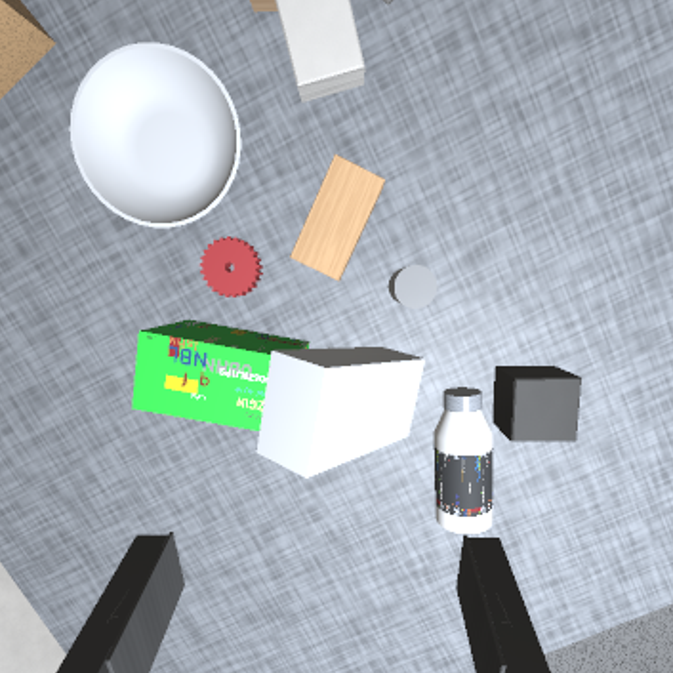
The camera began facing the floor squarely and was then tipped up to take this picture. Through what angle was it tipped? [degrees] 7 deg
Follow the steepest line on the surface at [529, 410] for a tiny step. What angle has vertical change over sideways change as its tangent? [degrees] 0 deg
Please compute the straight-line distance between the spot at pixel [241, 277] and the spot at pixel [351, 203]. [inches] 4.1 inches
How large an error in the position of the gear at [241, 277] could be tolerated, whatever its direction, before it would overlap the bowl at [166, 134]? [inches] 0.8 inches
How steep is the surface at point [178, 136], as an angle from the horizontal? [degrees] 0 deg
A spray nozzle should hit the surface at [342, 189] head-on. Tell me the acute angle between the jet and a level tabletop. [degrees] 90 deg
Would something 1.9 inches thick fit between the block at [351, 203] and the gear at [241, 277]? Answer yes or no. No
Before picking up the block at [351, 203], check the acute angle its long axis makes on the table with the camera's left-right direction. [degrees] 65 deg
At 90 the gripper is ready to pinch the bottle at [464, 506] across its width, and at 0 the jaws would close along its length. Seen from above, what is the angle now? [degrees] 86 deg
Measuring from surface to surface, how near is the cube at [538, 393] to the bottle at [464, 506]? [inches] 0.3 inches
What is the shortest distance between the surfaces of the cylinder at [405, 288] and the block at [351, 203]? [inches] 1.4 inches
